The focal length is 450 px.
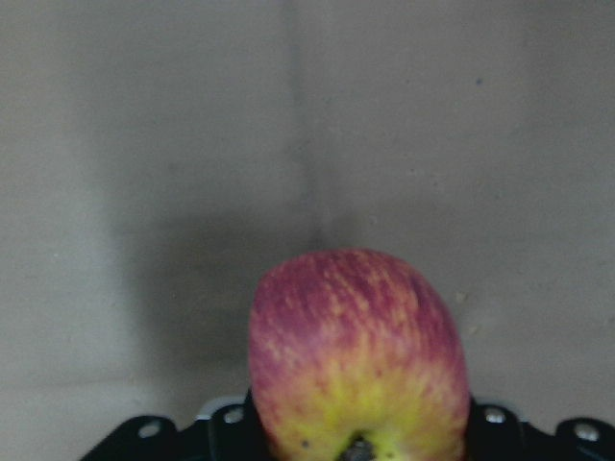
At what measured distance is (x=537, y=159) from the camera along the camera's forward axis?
0.154 m

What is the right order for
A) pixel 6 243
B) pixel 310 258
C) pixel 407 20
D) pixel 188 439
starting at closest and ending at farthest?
pixel 188 439
pixel 310 258
pixel 407 20
pixel 6 243

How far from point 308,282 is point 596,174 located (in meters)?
0.111

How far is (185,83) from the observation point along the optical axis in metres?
0.155

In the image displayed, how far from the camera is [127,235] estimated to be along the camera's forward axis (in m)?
0.170

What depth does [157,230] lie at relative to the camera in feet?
0.553

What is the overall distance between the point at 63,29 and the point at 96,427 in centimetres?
16.0

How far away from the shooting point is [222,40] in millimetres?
150

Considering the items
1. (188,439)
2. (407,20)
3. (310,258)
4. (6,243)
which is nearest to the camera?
(188,439)

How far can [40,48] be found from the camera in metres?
0.155

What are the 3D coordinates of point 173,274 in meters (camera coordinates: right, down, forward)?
(-0.055, 0.017, 0.173)

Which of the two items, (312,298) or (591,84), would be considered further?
(591,84)

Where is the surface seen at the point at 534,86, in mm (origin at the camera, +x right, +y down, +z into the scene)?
(72, -48, 148)

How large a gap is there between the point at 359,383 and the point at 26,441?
180 millimetres

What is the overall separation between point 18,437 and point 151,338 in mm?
84

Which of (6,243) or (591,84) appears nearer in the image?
(591,84)

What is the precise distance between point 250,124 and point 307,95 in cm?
2.2

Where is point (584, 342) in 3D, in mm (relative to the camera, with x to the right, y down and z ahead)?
(102, 43, 169)

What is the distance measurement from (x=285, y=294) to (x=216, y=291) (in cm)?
6.6

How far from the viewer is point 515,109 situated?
150 mm

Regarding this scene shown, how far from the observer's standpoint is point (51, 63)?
15.6 cm

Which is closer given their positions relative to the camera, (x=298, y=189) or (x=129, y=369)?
(x=298, y=189)

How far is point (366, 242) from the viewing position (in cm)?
16.5
